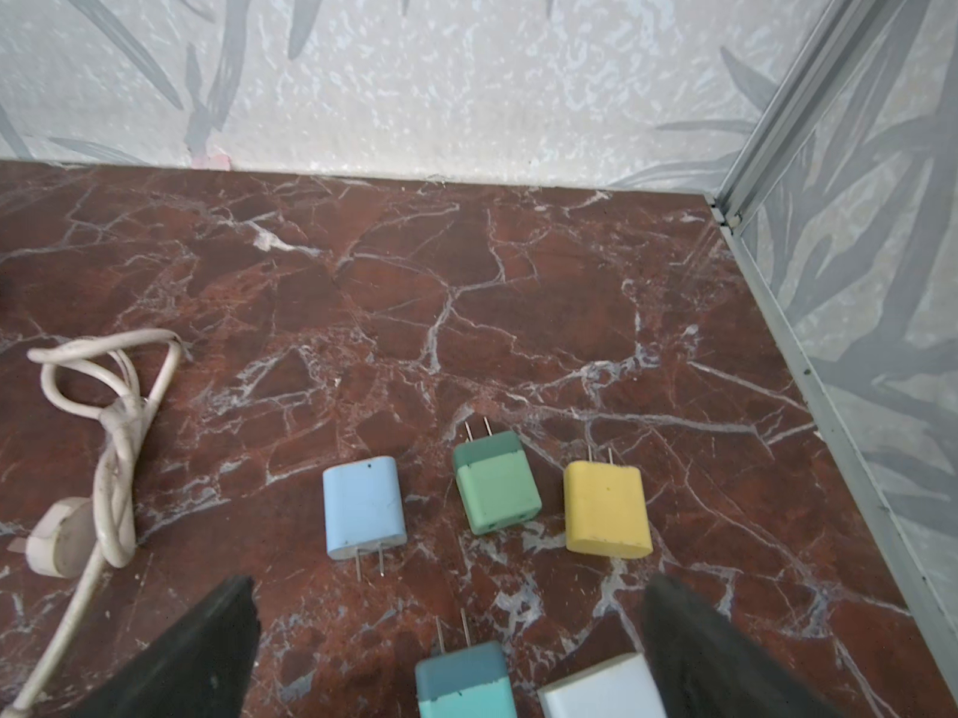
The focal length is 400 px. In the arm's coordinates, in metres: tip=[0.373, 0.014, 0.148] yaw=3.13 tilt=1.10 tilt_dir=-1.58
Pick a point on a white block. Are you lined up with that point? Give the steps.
White block: pixel (603, 690)
Going straight down, the gripper lands at: (448, 643)
Offset right in the picture ≈ 0.069 m
Offset up in the picture ≈ -0.017 m
Picture right, in the arm's axes = (cos(yaw), sin(yaw)) = (cos(3.13), sin(3.13)) = (-1.000, 0.012)
Picture up, in the arm's axes = (-sin(yaw), cos(yaw)) = (-0.012, -1.000)
Move = offset right · picture right + offset up · picture up = 0.069 · (-1.000, 0.012) + (-0.017) · (-0.012, -1.000) = (-0.069, 0.018) m
Target = tip + move = (0.373, 0.014) + (-0.069, 0.018) = (0.304, 0.032) m
Distance to move = √((-0.069)² + 0.018²) = 0.071 m
Lined up (within 0.02 m)? 0.071 ≥ 0.02, so no
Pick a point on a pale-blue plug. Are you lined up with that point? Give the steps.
Pale-blue plug: pixel (363, 506)
Going straight down, the gripper lands at: (448, 643)
Offset right in the picture ≈ -0.048 m
Offset up in the picture ≈ 0.056 m
Picture right, in the arm's axes = (cos(yaw), sin(yaw)) = (cos(3.13), sin(3.13)) = (-1.000, 0.012)
Picture up, in the arm's axes = (-sin(yaw), cos(yaw)) = (-0.012, -1.000)
Move = offset right · picture right + offset up · picture up = -0.048 · (-1.000, 0.012) + 0.056 · (-0.012, -1.000) = (0.047, -0.057) m
Target = tip + move = (0.373, 0.014) + (0.047, -0.057) = (0.420, -0.043) m
Distance to move = √(0.047² + (-0.057)²) = 0.074 m
Lined up (within 0.02 m)? 0.074 ≥ 0.02, so no
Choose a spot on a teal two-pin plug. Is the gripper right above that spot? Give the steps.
Teal two-pin plug: pixel (463, 681)
Going straight down, the gripper lands at: (448, 643)
Offset right in the picture ≈ 0.006 m
Offset up in the picture ≈ -0.015 m
Picture right, in the arm's axes = (cos(yaw), sin(yaw)) = (cos(3.13), sin(3.13)) = (-1.000, 0.012)
Picture up, in the arm's axes = (-sin(yaw), cos(yaw)) = (-0.012, -1.000)
Move = offset right · picture right + offset up · picture up = 0.006 · (-1.000, 0.012) + (-0.015) · (-0.012, -1.000) = (-0.006, 0.015) m
Target = tip + move = (0.373, 0.014) + (-0.006, 0.015) = (0.367, 0.029) m
Distance to move = √((-0.006)² + 0.015²) = 0.016 m
Lined up (within 0.02 m)? 0.016 < 0.02, so yes
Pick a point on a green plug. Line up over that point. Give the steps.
Green plug: pixel (496, 484)
Going straight down, the gripper lands at: (448, 643)
Offset right in the picture ≈ 0.026 m
Offset up in the picture ≈ 0.069 m
Picture right, in the arm's axes = (cos(yaw), sin(yaw)) = (cos(3.13), sin(3.13)) = (-1.000, 0.012)
Picture up, in the arm's axes = (-sin(yaw), cos(yaw)) = (-0.012, -1.000)
Move = offset right · picture right + offset up · picture up = 0.026 · (-1.000, 0.012) + 0.069 · (-0.012, -1.000) = (-0.027, -0.069) m
Target = tip + move = (0.373, 0.014) + (-0.027, -0.069) = (0.346, -0.055) m
Distance to move = √((-0.027)² + (-0.069)²) = 0.074 m
Already lined up (within 0.02 m)? 0.074 ≥ 0.02, so no
